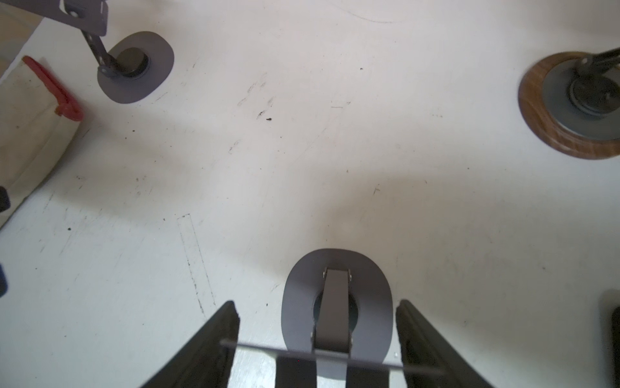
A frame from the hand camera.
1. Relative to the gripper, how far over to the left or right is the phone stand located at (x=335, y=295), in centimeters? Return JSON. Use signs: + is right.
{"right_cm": 1.3}
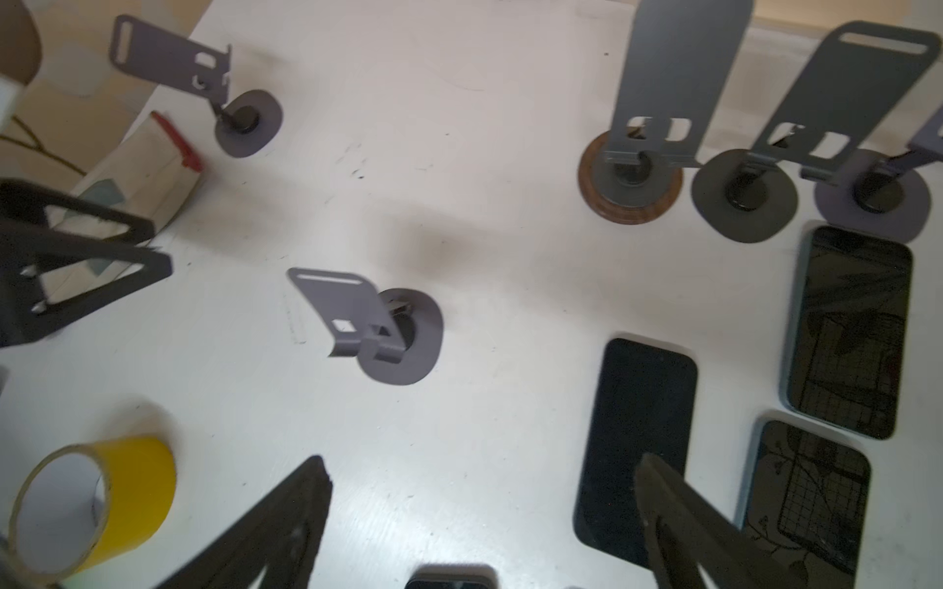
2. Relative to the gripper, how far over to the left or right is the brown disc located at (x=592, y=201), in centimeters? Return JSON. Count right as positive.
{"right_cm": 10.6}
